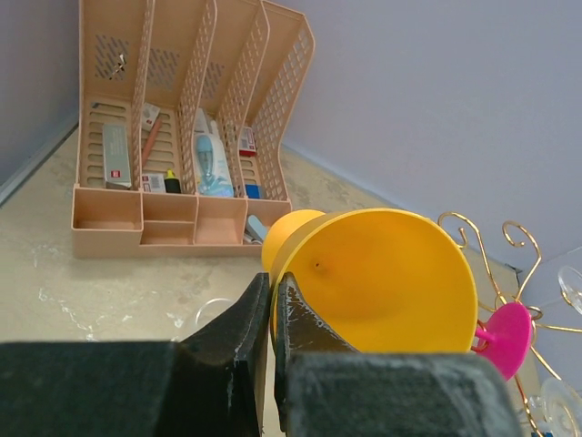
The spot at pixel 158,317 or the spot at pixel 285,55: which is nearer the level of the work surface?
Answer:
The spot at pixel 158,317.
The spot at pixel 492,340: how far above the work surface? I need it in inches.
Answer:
13 inches.
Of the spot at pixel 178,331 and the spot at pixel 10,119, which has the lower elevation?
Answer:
The spot at pixel 178,331.
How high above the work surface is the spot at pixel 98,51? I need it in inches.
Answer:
5 inches.
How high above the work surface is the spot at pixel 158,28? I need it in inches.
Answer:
7 inches.
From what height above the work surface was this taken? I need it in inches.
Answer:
21 inches.
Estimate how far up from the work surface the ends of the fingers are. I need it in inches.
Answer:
16 inches.
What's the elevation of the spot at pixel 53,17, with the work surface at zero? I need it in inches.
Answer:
7 inches.
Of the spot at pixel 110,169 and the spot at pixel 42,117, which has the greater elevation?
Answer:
The spot at pixel 110,169.
